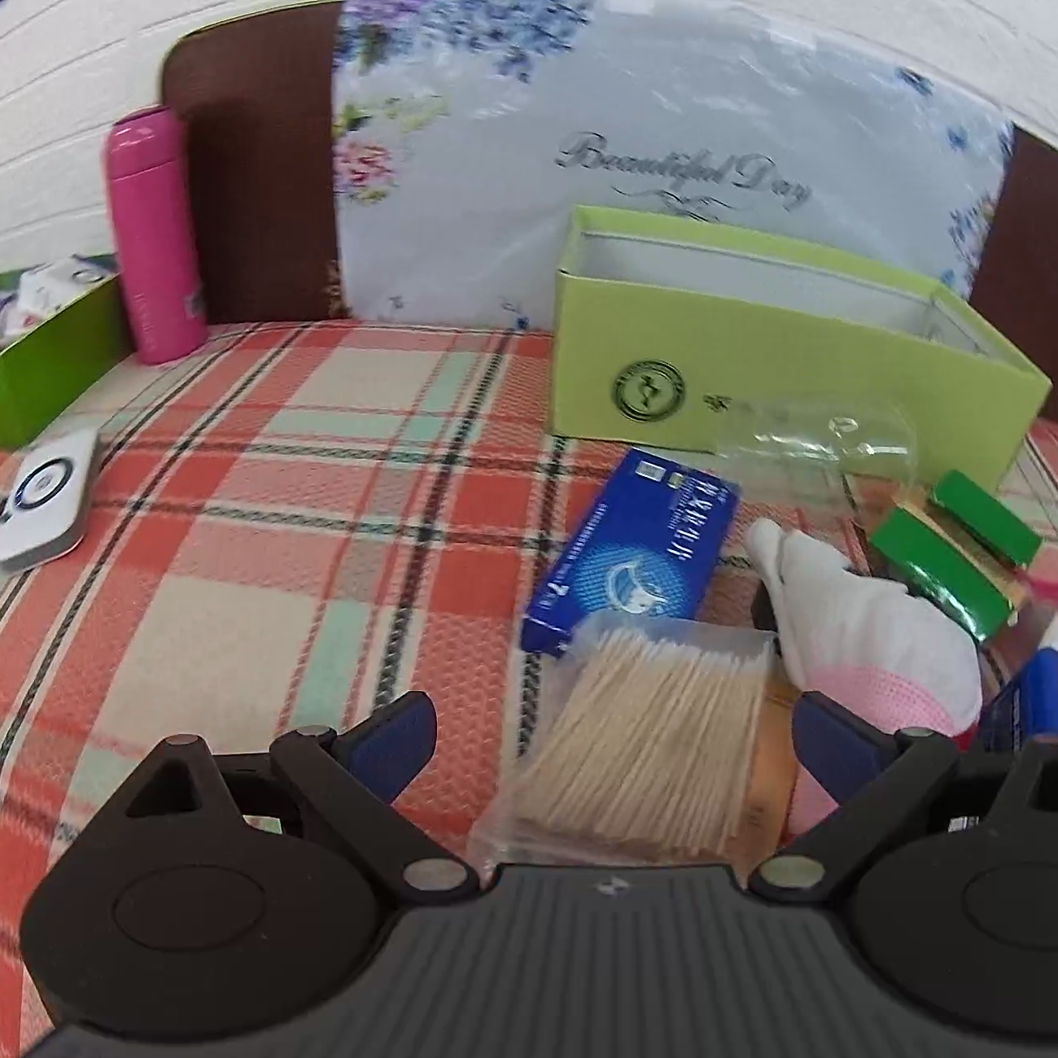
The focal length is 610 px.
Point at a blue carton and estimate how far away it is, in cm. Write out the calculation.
Pixel: (644, 548)
Opposite edges: (575, 534), (695, 611)
Apparent span = sqrt((695 - 575)**2 + (611 - 534)**2) = 143 px
Physical span ~ 5.5 cm
Distance = focal length * physical span / apparent span = 610 * 5.5 / 143 = 23.5 cm
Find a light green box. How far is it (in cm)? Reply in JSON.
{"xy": [681, 317], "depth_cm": 25.8}
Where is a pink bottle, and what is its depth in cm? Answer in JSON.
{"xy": [170, 266], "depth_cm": 31.3}
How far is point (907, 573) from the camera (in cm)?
20.2
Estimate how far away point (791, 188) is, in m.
0.349
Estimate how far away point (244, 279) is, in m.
0.377
